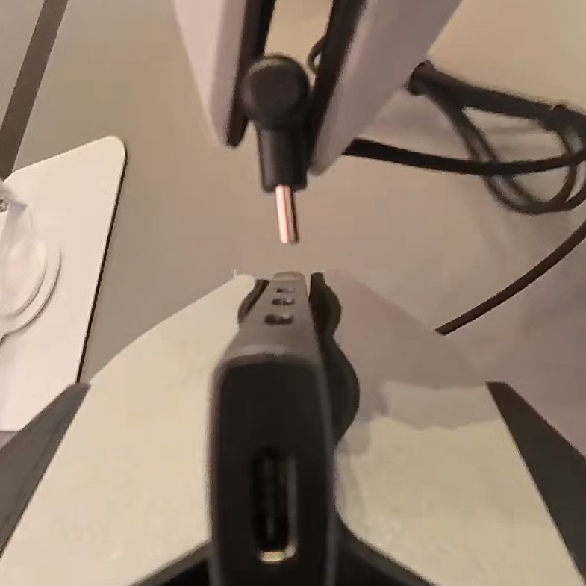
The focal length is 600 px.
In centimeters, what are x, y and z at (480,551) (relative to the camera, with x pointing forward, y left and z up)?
(6.7, -2.1, -3.0)

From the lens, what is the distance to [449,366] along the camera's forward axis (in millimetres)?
97

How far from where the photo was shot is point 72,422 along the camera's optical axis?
0.085 metres

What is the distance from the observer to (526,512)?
0.236ft

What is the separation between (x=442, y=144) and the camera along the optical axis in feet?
1.003

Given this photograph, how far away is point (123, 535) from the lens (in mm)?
69

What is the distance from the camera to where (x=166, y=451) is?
81 millimetres

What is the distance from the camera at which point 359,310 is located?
0.111 m

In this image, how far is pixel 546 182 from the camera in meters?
0.269

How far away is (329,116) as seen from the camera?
7.9 cm
